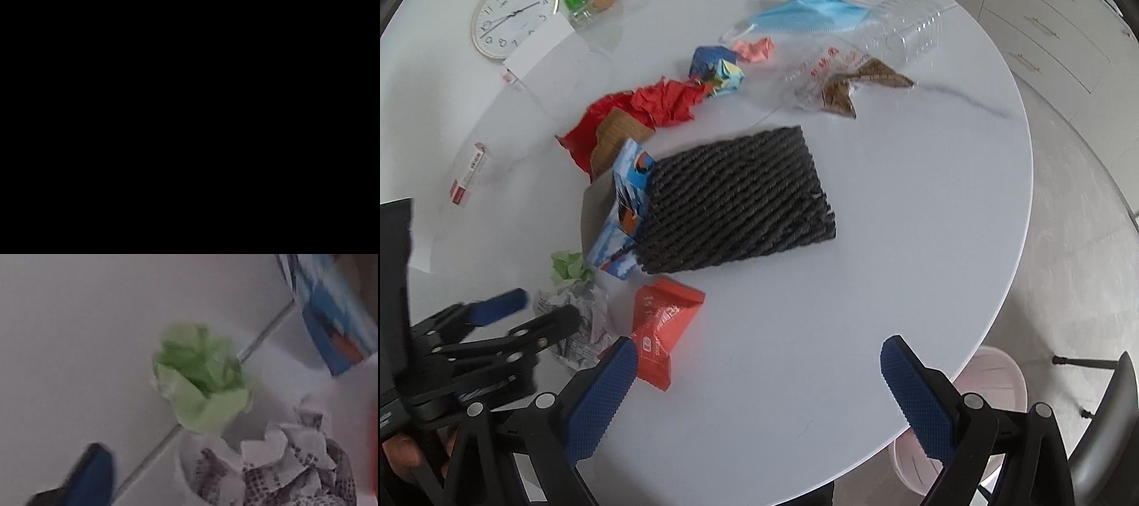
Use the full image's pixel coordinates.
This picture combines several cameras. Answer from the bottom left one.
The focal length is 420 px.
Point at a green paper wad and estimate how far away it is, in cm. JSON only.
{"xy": [203, 376], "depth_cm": 13.6}
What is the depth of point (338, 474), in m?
0.131
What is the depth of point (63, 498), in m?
0.082
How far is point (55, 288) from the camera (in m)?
0.155
